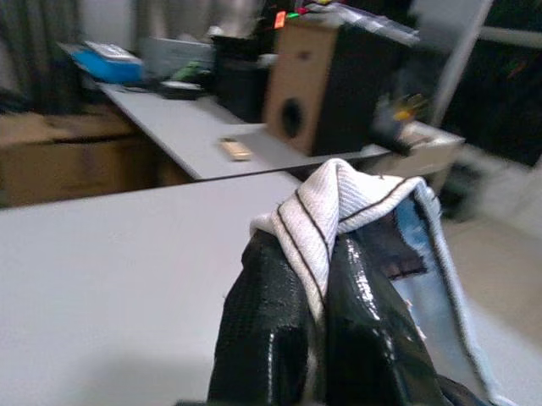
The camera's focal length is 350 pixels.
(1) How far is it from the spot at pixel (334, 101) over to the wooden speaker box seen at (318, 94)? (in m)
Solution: 0.071 m
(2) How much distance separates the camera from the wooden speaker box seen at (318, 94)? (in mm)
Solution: 866 mm
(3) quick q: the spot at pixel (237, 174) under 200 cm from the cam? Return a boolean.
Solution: true
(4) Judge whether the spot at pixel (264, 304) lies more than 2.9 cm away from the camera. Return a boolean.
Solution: true
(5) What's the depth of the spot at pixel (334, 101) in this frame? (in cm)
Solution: 91.4 cm
